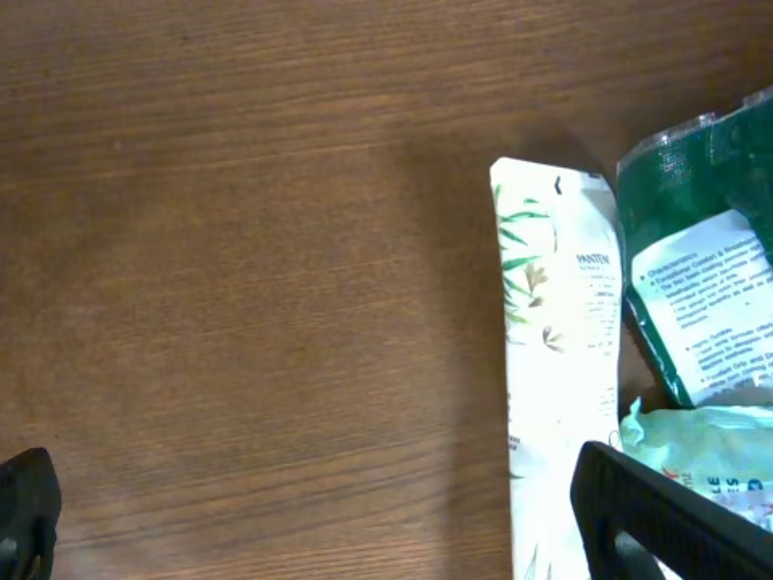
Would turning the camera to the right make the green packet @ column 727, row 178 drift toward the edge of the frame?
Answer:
No.
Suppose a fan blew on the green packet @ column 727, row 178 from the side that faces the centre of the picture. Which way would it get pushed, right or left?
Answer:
Right.
